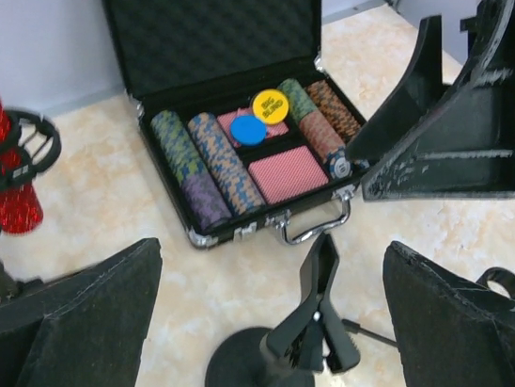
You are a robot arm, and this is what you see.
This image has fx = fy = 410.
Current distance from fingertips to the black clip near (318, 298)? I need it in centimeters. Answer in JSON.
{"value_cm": 9.1}

